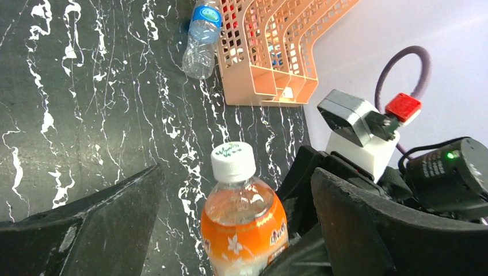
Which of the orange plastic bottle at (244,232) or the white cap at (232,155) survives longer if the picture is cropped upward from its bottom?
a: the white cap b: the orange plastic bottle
a
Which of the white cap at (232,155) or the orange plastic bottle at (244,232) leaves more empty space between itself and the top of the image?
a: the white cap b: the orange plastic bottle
b
